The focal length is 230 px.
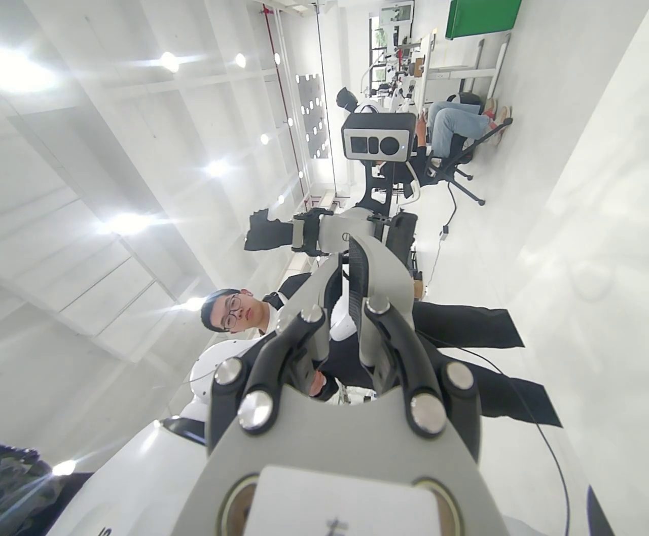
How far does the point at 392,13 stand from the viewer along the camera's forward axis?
4610 mm

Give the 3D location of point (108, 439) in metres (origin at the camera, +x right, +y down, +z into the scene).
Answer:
(-2.827, 2.270, 2.696)

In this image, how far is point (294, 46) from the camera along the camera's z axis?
17.033 ft

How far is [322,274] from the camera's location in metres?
0.104

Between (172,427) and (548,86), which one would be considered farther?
(548,86)

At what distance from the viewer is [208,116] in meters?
3.620

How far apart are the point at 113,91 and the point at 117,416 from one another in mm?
3876

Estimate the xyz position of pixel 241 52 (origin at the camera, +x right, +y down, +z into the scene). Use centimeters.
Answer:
(-187.3, -360.5, 411.7)

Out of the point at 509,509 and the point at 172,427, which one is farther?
the point at 509,509

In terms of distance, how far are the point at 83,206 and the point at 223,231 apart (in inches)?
66.78

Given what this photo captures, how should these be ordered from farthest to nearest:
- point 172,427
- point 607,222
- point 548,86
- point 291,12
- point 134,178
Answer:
point 291,12 → point 134,178 → point 548,86 → point 172,427 → point 607,222

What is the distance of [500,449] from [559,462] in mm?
599

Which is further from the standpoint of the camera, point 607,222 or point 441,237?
point 441,237

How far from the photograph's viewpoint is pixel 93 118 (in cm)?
246.7

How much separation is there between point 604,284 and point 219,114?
4.880 metres

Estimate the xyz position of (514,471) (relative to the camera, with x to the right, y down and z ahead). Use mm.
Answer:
(1026, 1330, 1358)

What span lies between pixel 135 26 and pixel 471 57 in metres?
3.956

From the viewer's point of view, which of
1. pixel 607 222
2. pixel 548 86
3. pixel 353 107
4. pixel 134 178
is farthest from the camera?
pixel 134 178

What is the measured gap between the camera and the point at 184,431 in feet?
1.169

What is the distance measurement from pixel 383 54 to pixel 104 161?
5.441 m

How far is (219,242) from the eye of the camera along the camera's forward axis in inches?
154.55

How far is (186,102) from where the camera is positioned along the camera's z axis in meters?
3.297

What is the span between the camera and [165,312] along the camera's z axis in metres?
3.291
